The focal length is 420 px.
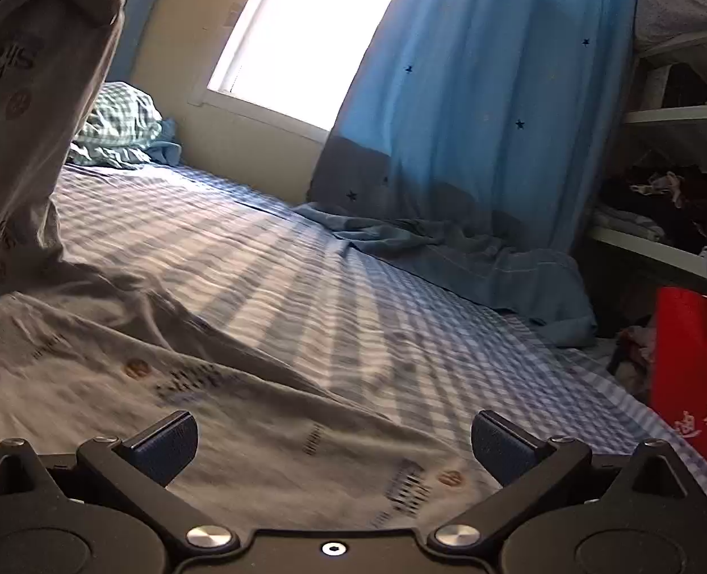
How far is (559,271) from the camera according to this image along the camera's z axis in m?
1.169

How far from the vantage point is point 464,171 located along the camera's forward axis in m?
1.442

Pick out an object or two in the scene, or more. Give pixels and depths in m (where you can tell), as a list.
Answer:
- curtain (489, 90): 1.356 m
- red bag (698, 375): 0.479 m
- pants (11, 147)
- sheet (329, 284)

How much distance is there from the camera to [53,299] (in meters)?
0.239

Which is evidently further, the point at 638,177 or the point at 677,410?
the point at 638,177

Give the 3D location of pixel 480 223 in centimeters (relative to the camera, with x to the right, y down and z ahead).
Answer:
(45.3, -22.9, 145.9)

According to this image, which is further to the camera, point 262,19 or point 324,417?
point 262,19

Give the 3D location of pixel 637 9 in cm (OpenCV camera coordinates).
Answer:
(113.8, -112.1, 112.8)

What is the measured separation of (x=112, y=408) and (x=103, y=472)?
13.8 cm

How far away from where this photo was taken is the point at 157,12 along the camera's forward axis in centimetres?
122.5

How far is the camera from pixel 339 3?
132.4 cm

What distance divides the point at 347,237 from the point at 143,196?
1.801ft

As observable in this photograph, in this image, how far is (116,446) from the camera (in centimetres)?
8.0

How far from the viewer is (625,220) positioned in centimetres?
117.2

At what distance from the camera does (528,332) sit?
0.915 meters

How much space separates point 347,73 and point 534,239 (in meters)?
0.890

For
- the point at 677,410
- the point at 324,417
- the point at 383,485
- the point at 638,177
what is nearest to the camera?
the point at 383,485

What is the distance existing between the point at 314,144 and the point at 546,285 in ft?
2.882
